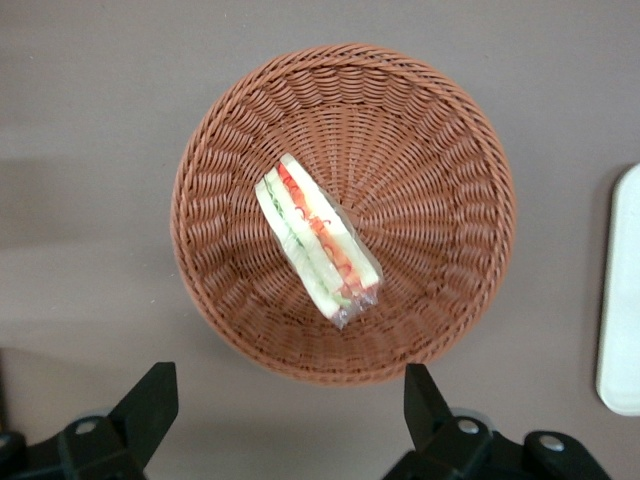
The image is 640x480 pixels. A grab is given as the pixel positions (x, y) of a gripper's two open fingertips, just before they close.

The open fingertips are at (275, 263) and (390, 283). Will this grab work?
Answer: Yes

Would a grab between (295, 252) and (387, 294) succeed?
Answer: No

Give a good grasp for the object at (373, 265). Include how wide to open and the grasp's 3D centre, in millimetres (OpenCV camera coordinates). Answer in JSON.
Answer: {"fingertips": [[272, 260], [353, 203]], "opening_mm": 76, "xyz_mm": [-8, -10, 297]}

